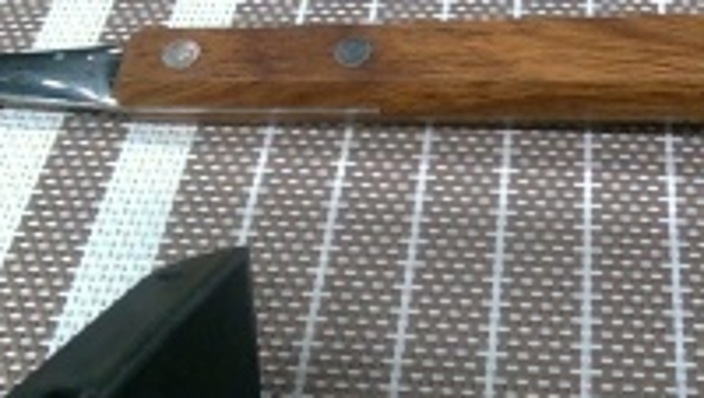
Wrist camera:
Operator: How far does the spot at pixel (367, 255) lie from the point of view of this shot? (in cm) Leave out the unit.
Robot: 11.3
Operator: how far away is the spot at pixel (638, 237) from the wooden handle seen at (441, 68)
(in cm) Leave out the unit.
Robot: 3.8
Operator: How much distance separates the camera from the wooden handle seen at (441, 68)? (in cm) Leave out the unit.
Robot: 11.5
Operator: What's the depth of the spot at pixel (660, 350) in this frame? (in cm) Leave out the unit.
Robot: 9.8
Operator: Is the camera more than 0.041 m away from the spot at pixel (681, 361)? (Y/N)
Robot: Y.
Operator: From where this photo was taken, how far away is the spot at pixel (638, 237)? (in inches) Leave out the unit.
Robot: 4.2
